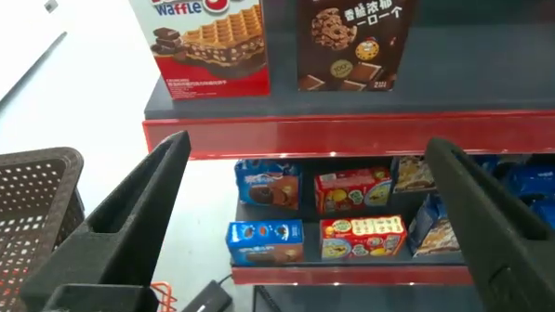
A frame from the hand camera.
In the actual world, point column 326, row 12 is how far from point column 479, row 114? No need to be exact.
6 in

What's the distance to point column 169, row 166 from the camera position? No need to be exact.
4 in

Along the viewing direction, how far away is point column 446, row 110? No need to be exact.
11 in

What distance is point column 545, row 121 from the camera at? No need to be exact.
10 in

